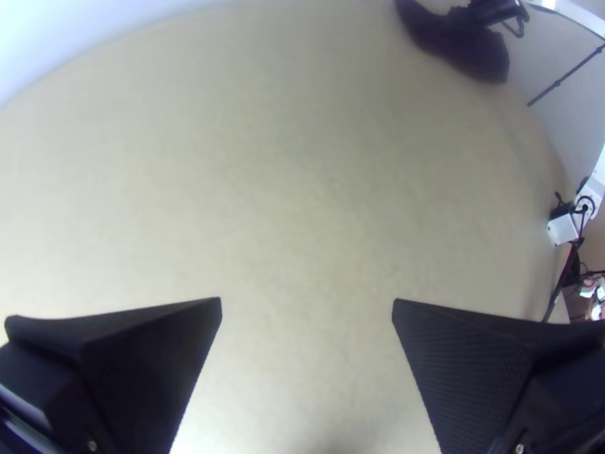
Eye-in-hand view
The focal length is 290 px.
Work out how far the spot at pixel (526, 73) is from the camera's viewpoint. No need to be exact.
Around 27 in.
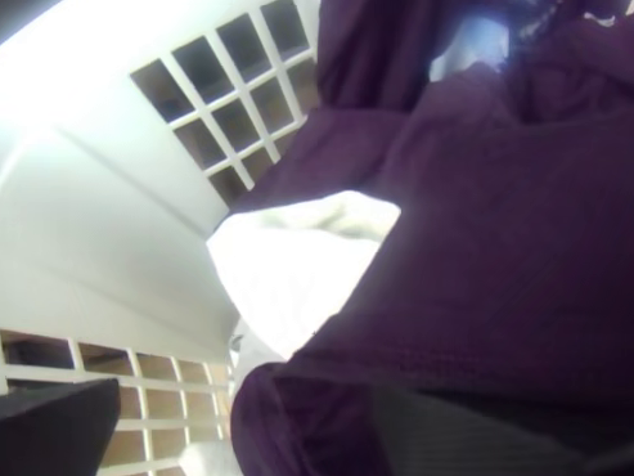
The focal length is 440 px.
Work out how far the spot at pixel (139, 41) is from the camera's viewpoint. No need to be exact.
Around 6 in.
